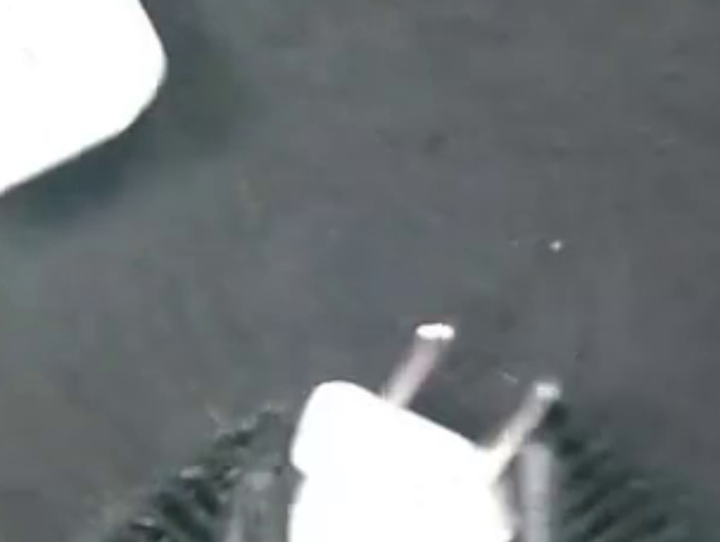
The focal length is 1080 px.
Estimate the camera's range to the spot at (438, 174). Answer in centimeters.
About 13.1 centimeters
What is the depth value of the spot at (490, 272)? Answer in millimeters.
About 137 millimeters
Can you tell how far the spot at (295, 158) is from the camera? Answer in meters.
About 0.129 meters
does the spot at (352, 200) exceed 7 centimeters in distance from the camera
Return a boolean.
True
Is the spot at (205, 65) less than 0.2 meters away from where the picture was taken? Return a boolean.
True
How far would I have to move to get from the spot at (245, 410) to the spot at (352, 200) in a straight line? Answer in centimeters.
About 3.2 centimeters
